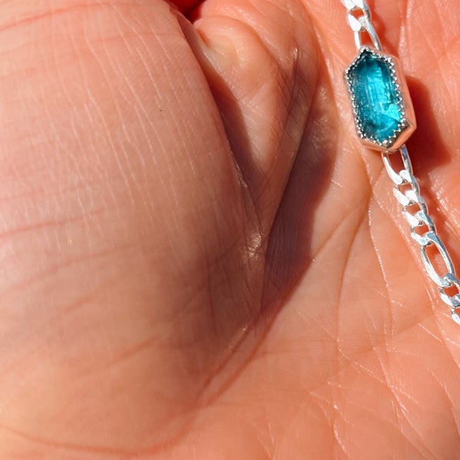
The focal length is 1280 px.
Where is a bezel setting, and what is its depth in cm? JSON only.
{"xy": [394, 97], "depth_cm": 18.5}
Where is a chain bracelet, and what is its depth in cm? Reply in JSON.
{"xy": [437, 275], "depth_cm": 19.0}
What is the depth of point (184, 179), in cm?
16.9
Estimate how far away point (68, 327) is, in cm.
16.4
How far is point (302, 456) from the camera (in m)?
0.171
